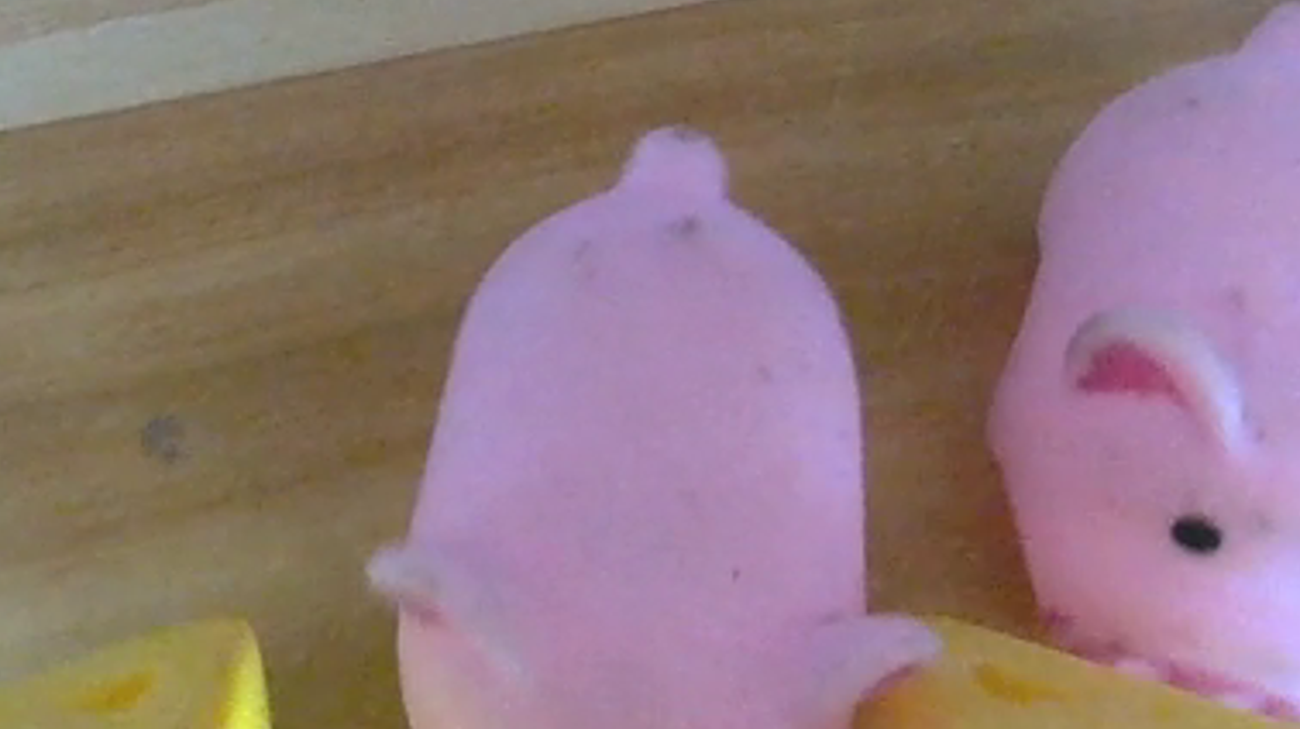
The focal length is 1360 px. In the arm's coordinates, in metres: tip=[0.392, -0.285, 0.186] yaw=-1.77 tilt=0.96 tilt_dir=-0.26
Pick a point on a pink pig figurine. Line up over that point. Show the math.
Pink pig figurine: at (641, 500)
Spot straight below the gripper: (561, 687)
Gap right in the image ~ 0.003 m
Gap up in the image ~ 0.008 m
Image right, in the arm's axes = (cos(yaw), sin(yaw)) = (cos(-1.77), sin(-1.77)) = (-0.198, -0.980)
Image up, in the arm's axes = (-sin(yaw), cos(yaw)) = (0.980, -0.198)
Move = gap right * image right + gap up * image up = 0.003 * (-0.198, -0.980) + 0.008 * (0.980, -0.198) = (0.007, -0.005) m
Goal = tip + move = (0.392, -0.285) + (0.007, -0.005) = (0.399, -0.290) m
Length of the move = sqrt(0.007**2 + (-0.005)**2) = 0.009 m
Lined up to begin with (within 0.02 m)? 0.009 < 0.02, so yes
